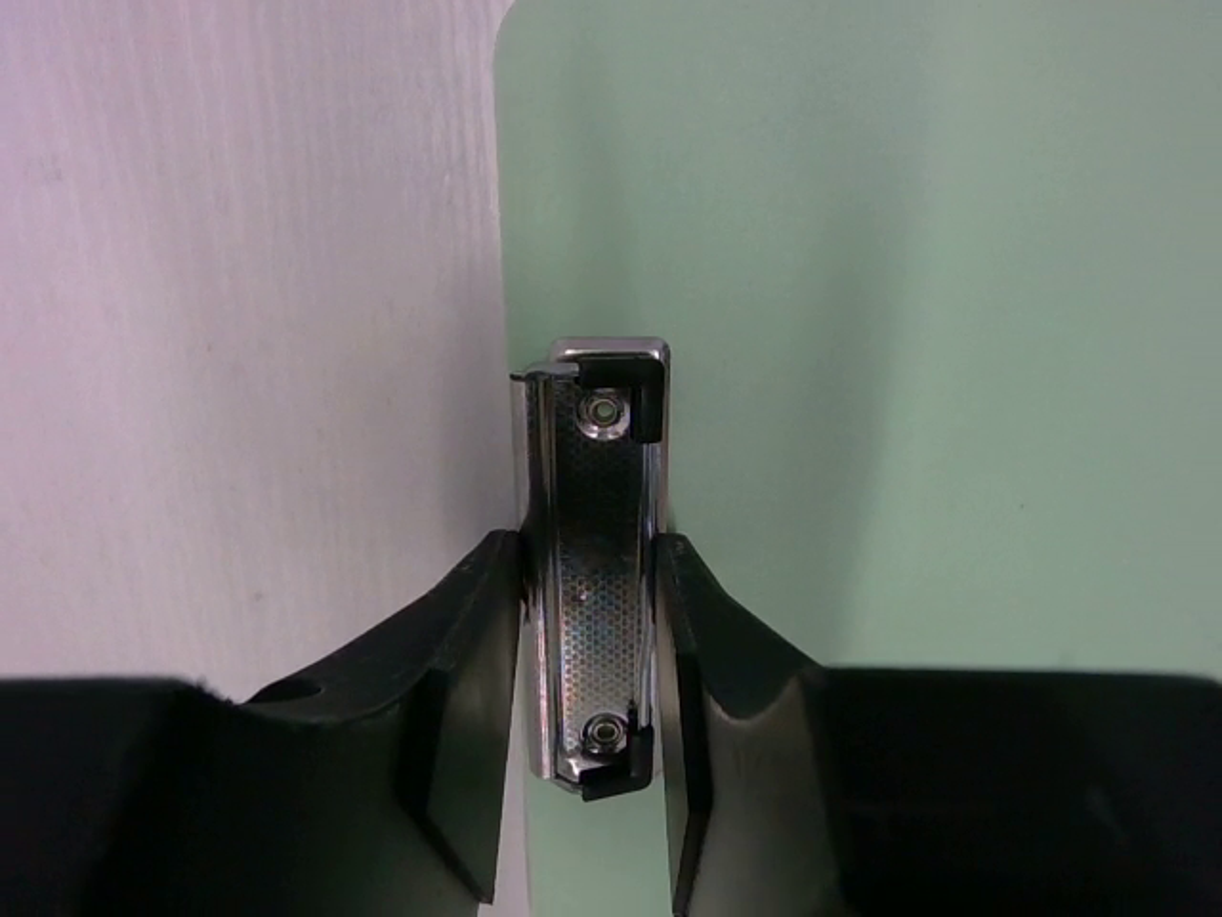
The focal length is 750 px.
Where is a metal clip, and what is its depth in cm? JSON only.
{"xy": [594, 476], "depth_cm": 13.4}
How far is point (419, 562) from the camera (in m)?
0.16
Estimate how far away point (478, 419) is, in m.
0.15
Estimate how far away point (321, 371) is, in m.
0.14
